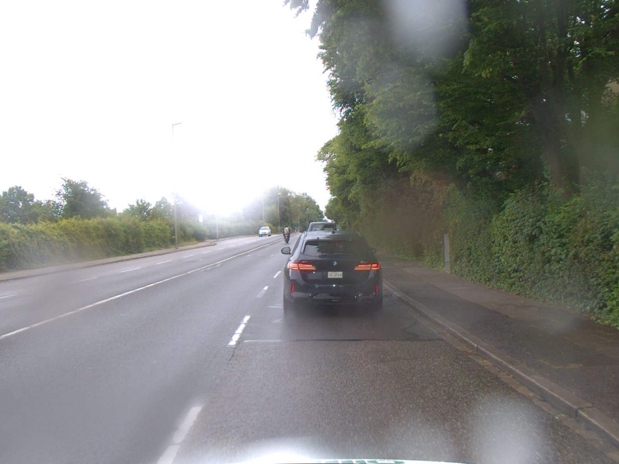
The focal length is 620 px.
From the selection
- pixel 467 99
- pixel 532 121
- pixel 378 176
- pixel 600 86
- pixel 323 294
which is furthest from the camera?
pixel 378 176

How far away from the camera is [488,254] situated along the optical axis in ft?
48.7

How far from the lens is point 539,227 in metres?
11.6

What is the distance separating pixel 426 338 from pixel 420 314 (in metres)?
2.38

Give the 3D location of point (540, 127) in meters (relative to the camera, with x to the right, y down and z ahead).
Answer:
(4.68, -2.03, 12.53)

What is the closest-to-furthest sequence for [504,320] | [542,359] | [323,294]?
1. [542,359]
2. [504,320]
3. [323,294]

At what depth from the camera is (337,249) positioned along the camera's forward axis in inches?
424

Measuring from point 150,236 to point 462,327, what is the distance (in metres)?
43.0

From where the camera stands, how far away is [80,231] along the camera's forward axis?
34975mm

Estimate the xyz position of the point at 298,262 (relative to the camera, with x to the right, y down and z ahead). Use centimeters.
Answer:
(-19, 50, 1077)

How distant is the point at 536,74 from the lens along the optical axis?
1243 centimetres

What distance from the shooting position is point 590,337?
802 centimetres

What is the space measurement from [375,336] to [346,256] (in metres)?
1.39

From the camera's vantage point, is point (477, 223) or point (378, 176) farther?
point (378, 176)

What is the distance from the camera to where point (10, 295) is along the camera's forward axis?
646 inches

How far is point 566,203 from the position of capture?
10.8 meters

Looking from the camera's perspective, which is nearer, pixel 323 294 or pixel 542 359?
pixel 542 359

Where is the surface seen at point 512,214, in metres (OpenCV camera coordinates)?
(4.17, -0.35, 12.73)

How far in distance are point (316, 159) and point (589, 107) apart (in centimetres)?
6369

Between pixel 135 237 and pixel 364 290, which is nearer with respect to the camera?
pixel 364 290

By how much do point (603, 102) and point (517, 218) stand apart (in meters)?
2.69

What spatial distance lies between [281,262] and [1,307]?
6.94m

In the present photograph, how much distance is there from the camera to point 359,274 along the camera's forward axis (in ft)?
35.3
